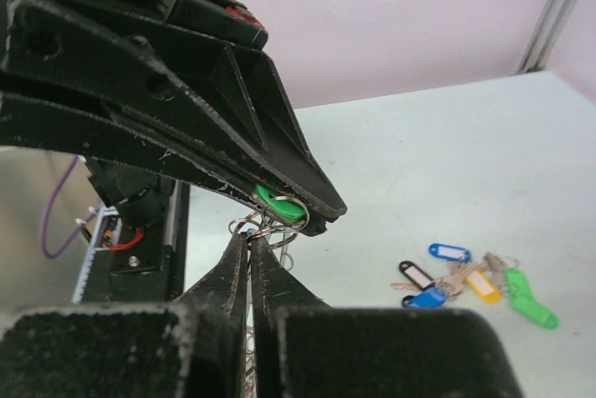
Prompt: Given the fingertips' 30 cm straight-line range, does the green-tagged key near [521, 298] lie out of range?
Response: yep

Prompt: Considering only straight-line distance, is the blue tag near [452, 253] within 27 cm of the gripper's fingertips?
Response: nope

